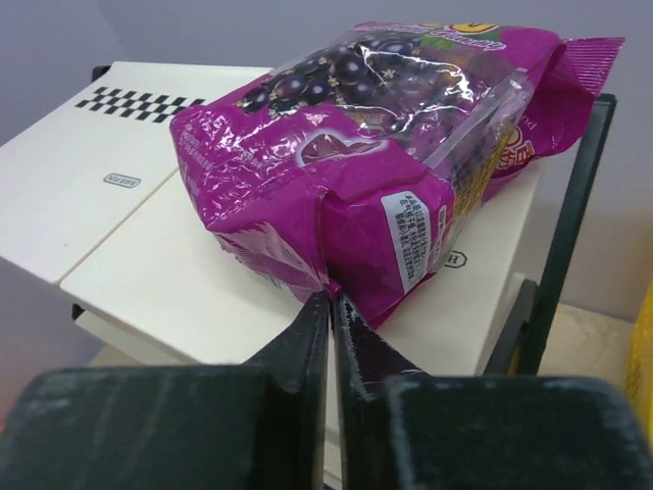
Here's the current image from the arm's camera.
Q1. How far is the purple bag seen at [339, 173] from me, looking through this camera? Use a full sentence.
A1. Along the camera's viewing axis, the purple bag seen at [339, 173] is 120 millimeters out.

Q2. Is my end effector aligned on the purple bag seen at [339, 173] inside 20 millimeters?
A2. nope

